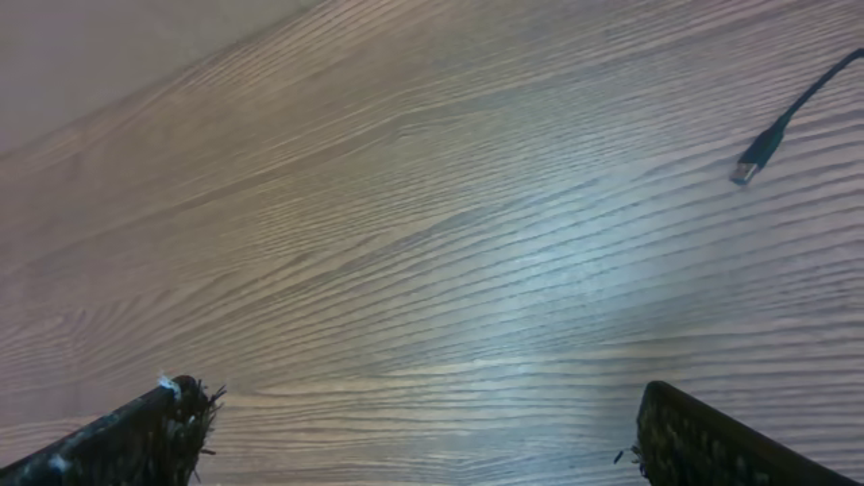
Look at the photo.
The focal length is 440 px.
The left/right displacement of the small pale plug at 745,168 relative to the tool tip is 21.3 centimetres to the right.
The estimated depth of the small pale plug at 745,168 from the camera is 29.4 centimetres.
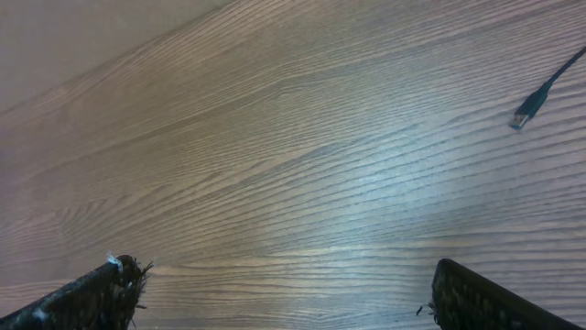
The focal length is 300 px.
The left/right displacement of the small plug at 537,99 relative to the tool tip is 23.7 centimetres to the right.
The estimated depth of the small plug at 537,99 from the camera is 28.5 centimetres.
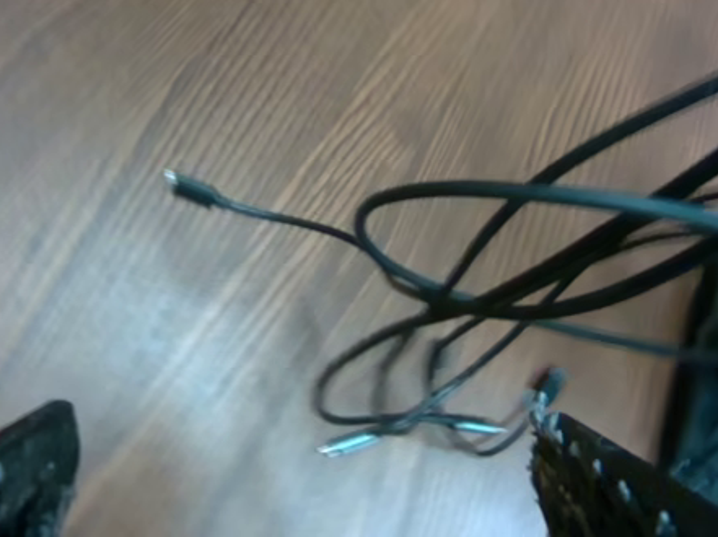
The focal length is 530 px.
The left/right displacement of the plug at 179,184 relative to the tool tip is 9.8 centimetres to the left.
The estimated depth of the plug at 179,184 from the camera is 38.2 centimetres.
